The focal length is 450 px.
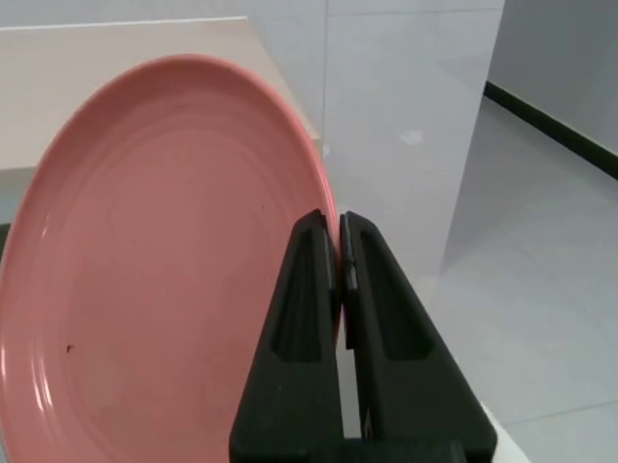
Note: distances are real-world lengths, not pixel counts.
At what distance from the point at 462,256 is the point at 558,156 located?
2.552 feet

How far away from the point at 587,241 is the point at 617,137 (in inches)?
21.25

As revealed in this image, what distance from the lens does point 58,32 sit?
77.1 centimetres

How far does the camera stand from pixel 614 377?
107.5cm

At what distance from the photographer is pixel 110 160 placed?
180 millimetres

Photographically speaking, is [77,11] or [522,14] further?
[522,14]

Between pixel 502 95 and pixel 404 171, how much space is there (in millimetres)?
1255

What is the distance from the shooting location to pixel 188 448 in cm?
15.7

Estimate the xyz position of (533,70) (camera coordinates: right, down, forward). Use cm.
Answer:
(98.2, -70.3, 198.8)

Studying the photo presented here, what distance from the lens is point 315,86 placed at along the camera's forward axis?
1.00 m

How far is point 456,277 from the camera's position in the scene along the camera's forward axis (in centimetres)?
131.0

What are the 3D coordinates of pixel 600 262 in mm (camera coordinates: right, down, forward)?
(881, 94, 1367)

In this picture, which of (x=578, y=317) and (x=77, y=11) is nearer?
(x=77, y=11)

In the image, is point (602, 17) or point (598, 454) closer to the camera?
point (598, 454)

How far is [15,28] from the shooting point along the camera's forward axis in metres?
0.79

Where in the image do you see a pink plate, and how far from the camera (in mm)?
(162,265), 173 mm

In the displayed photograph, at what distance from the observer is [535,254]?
1.39 metres

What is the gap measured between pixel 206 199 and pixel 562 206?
5.520 ft
